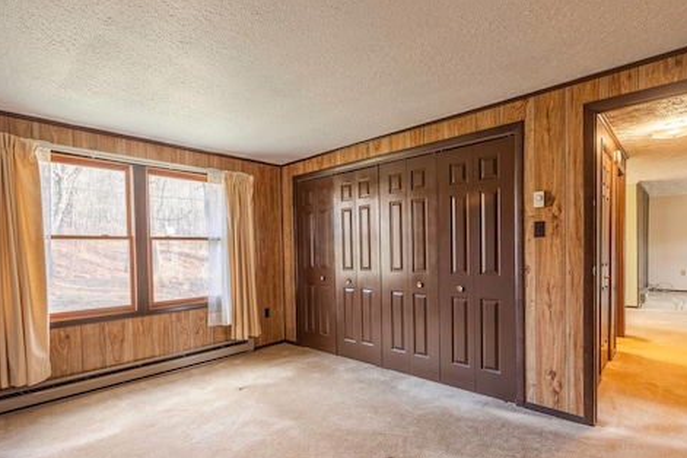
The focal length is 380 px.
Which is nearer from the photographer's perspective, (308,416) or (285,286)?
(308,416)

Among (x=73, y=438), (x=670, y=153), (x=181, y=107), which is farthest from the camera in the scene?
(x=670, y=153)

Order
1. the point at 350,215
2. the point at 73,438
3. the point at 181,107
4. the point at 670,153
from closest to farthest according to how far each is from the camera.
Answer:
1. the point at 73,438
2. the point at 181,107
3. the point at 350,215
4. the point at 670,153

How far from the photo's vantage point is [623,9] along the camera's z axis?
6.68ft

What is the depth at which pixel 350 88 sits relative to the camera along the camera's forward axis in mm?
2822

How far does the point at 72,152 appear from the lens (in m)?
3.29

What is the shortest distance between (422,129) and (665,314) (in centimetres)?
609

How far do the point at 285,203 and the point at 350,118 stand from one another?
1896 mm

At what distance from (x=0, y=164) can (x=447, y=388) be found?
4.08m

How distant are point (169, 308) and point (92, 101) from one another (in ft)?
6.82

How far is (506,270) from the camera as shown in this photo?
3.12 metres

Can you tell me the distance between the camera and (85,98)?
278cm

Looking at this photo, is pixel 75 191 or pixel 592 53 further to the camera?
pixel 75 191

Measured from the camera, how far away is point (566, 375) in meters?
2.76

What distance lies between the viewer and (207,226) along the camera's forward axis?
4264mm

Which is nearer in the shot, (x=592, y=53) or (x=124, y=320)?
(x=592, y=53)

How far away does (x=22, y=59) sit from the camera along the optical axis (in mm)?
2212

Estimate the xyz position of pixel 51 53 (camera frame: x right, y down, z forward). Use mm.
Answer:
(-1665, -991, 2160)

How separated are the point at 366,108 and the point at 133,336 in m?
3.06

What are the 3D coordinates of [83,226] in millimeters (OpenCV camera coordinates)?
(-2387, -11, 3363)

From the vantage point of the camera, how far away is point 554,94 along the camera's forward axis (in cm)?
295

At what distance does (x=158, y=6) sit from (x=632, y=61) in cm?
279

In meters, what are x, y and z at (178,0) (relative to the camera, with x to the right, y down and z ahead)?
(-0.76, -1.03, 1.78)
